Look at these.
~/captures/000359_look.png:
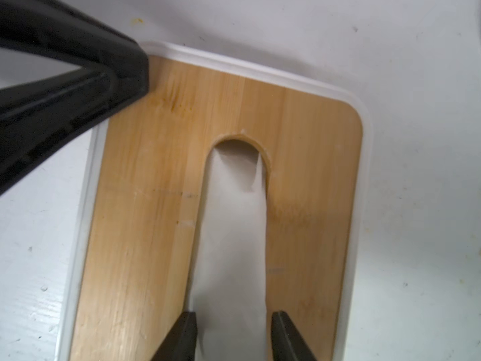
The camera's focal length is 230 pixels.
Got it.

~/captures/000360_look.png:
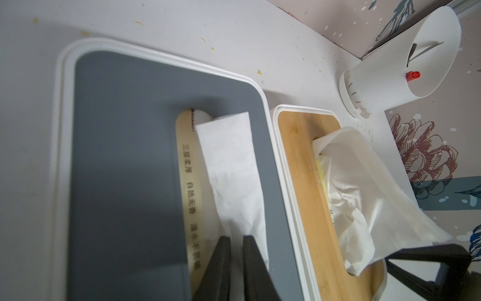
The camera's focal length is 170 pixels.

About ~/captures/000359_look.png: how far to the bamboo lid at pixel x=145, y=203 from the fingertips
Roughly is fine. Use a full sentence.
The bamboo lid at pixel x=145, y=203 sits 60 mm from the gripper's fingertips.

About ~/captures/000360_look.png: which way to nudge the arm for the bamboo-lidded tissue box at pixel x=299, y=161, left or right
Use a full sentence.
The lateral correction needed for the bamboo-lidded tissue box at pixel x=299, y=161 is to the right.

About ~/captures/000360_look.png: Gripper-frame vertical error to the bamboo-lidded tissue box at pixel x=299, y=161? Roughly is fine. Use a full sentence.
The up/down offset of the bamboo-lidded tissue box at pixel x=299, y=161 from the tool axis, in the gripper's frame, is 9 mm up.

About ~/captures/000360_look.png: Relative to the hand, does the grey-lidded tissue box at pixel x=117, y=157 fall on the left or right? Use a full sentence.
Measured against the claw, the grey-lidded tissue box at pixel x=117, y=157 lies left.

